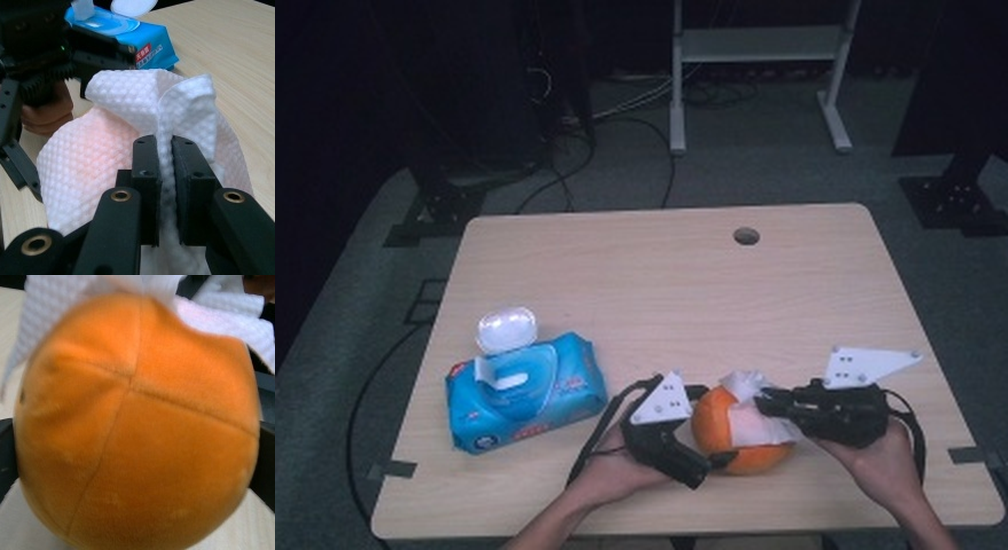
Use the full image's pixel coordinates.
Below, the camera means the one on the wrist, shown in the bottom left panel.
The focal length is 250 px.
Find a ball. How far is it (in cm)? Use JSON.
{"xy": [137, 424], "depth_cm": 6.1}
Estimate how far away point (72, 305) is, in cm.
7.6
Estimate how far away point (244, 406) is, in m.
0.07
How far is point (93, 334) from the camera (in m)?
0.06
